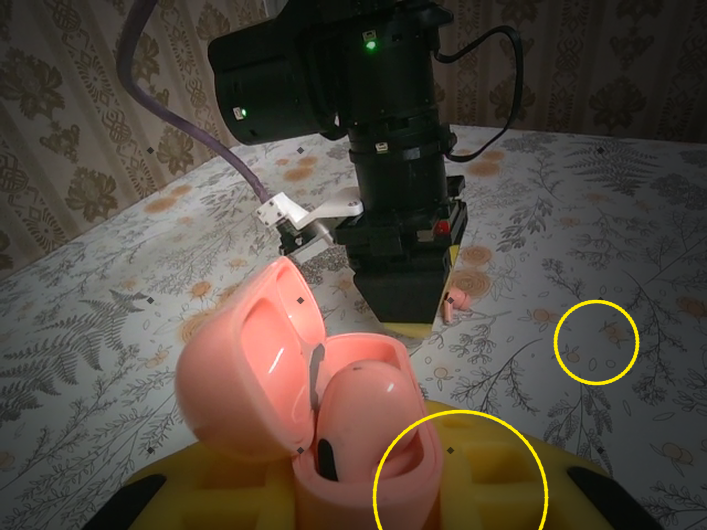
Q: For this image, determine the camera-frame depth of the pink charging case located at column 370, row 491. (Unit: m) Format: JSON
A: {"estimate_m": 0.052}
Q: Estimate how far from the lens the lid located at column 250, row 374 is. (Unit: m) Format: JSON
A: {"estimate_m": 0.053}
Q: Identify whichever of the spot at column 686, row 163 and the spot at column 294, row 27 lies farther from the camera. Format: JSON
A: {"estimate": "spot at column 686, row 163"}
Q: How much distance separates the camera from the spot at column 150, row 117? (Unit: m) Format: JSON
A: {"estimate_m": 0.602}
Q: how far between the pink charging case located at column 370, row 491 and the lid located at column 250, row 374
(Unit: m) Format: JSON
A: {"estimate_m": 0.021}
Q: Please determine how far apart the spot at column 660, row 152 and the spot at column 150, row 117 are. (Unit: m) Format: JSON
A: {"estimate_m": 0.659}
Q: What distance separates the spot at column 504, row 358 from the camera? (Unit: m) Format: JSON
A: {"estimate_m": 0.296}
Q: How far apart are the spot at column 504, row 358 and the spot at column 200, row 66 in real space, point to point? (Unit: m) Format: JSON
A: {"estimate_m": 0.616}
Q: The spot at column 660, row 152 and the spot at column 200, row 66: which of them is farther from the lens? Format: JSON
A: {"estimate": "spot at column 200, row 66"}
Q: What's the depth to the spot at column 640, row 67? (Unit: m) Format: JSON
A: {"estimate_m": 0.545}
